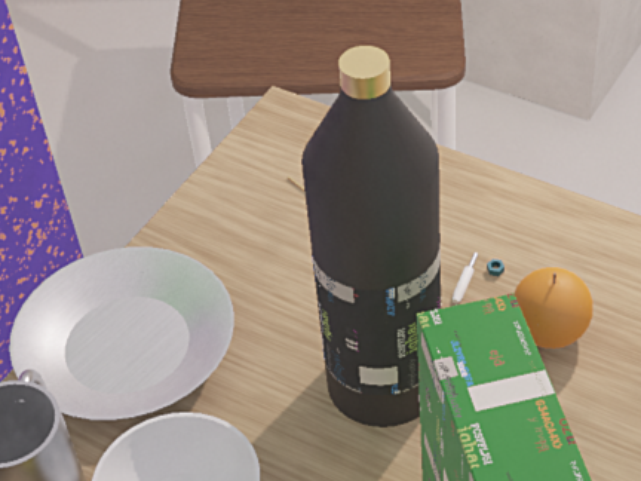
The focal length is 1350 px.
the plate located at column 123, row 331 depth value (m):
1.080
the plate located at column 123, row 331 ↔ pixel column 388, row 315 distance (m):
0.264
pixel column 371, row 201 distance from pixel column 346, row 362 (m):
0.169
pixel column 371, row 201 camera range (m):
0.833
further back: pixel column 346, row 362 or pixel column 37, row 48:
pixel column 37, row 48
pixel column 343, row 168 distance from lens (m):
0.830
